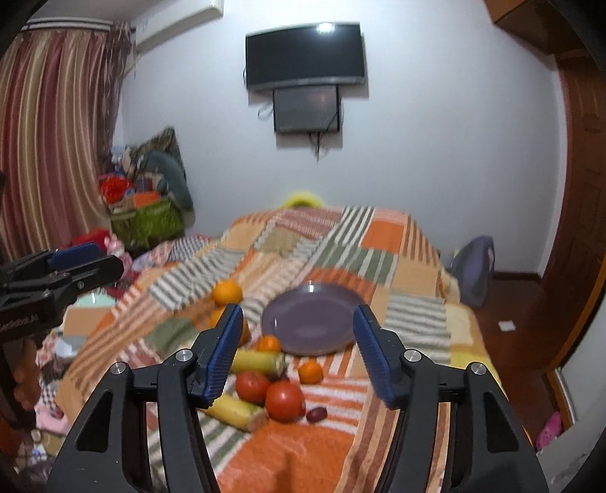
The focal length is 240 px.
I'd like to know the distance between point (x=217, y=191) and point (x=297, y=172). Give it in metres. 0.613
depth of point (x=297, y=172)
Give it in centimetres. 145.3
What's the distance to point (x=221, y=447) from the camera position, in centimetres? 17.6
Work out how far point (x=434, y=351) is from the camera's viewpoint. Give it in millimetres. 313
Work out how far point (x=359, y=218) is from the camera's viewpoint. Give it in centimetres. 78.1
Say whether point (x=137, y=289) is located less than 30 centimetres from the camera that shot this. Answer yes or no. no
